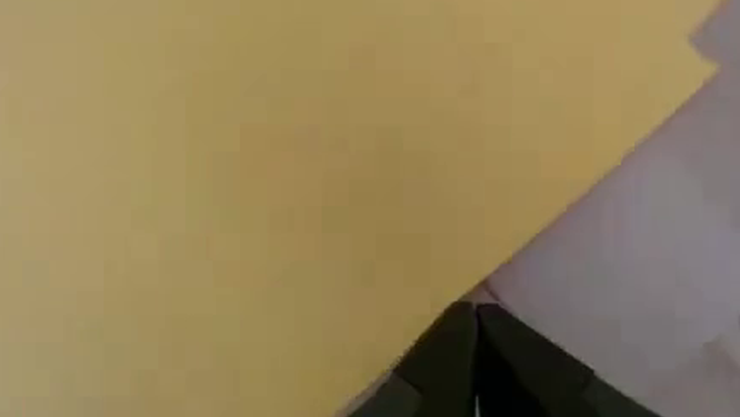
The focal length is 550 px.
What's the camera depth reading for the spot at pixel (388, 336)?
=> approx. 11 cm
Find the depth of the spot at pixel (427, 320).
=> approx. 11 cm
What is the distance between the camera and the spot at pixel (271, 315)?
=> approx. 11 cm
